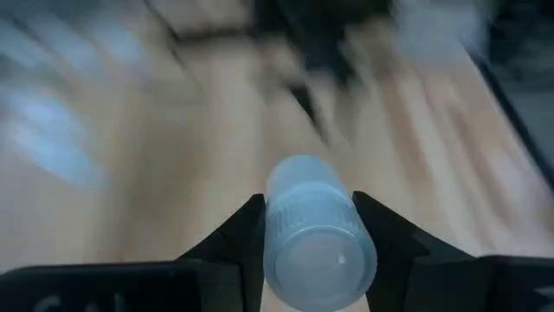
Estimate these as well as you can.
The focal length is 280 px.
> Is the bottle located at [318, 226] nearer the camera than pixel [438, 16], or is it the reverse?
the bottle located at [318, 226]
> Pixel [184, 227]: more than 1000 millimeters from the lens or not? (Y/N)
N
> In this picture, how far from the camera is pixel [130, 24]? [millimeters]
approx. 681 millimeters
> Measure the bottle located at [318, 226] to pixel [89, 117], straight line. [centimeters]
approx. 60.8 centimeters
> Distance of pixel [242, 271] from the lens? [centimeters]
approx. 6.5 centimeters
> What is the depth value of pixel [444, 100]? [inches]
approx. 18.3 inches
